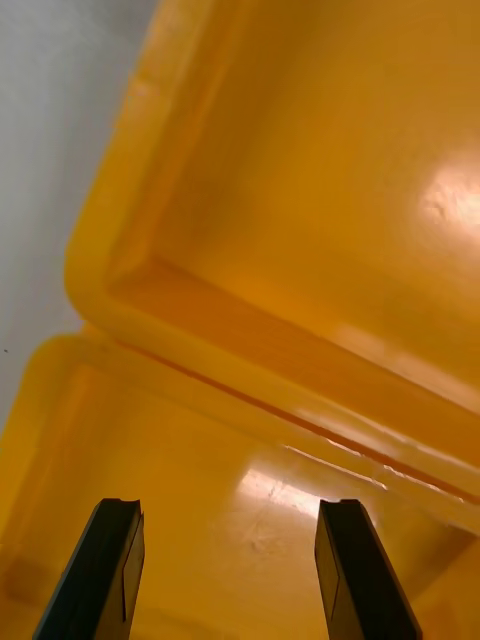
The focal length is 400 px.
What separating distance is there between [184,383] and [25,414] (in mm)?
75

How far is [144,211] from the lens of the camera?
0.622 ft

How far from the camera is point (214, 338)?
170mm

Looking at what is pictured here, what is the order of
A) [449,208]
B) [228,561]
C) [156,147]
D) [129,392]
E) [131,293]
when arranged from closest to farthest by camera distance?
1. [156,147]
2. [131,293]
3. [449,208]
4. [129,392]
5. [228,561]

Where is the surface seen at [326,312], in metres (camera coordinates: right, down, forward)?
(0.054, -0.004, 0.226)

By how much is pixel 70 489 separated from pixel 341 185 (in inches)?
10.46

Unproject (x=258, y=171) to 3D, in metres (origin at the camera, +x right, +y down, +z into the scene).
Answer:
(0.014, -0.075, 0.201)

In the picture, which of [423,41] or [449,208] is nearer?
[423,41]

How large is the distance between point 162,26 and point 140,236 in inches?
3.79

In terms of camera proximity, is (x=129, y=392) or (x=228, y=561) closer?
(x=129, y=392)

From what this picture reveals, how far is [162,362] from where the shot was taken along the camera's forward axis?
0.552 ft

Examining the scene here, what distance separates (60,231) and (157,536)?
0.23m

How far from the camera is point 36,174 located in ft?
0.66

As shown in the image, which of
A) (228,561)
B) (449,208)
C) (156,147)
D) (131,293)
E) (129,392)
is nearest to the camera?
(156,147)

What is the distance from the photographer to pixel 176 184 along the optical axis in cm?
20.4

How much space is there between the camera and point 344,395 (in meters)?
0.18

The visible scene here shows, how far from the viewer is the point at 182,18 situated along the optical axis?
0.13 meters

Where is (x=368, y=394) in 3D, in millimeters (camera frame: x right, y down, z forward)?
(69, 38, 198)

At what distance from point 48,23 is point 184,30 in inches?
3.69

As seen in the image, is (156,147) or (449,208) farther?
(449,208)

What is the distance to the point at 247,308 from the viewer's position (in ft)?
0.72

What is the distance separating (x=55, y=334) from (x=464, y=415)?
253mm

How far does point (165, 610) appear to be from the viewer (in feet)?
1.05
